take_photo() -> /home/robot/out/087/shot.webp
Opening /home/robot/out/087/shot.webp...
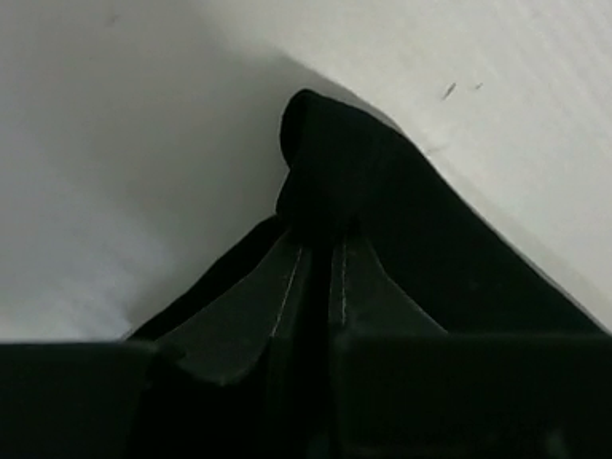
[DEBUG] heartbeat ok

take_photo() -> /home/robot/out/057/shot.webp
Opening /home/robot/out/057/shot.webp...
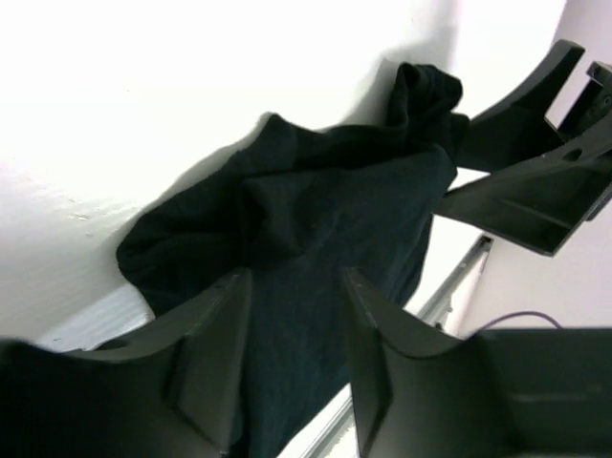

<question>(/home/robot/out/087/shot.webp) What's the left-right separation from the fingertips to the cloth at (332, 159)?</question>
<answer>Right: 2 millimetres.</answer>
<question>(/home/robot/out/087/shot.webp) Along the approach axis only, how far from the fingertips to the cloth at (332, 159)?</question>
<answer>11 millimetres.</answer>
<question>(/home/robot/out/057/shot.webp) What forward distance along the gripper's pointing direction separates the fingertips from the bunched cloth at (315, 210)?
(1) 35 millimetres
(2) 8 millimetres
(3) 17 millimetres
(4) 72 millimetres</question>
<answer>(1) 35 millimetres</answer>
